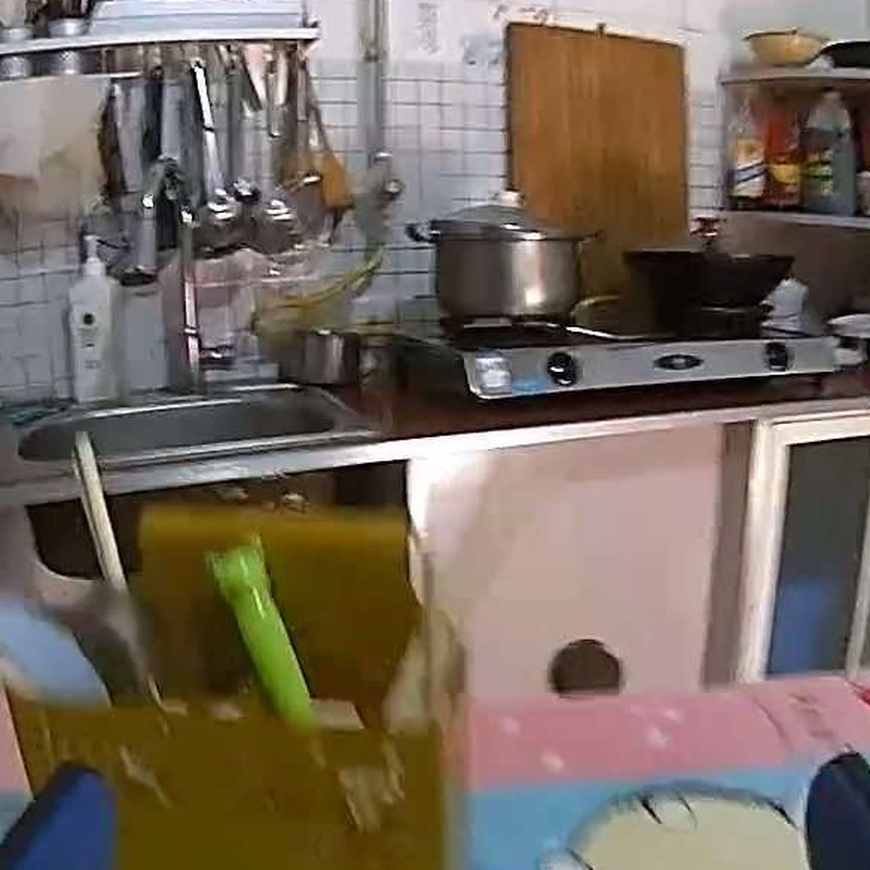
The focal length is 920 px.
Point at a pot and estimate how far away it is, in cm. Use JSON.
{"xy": [506, 262], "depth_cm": 137.9}
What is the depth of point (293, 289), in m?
1.617
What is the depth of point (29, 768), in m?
0.291
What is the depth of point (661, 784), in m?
0.429
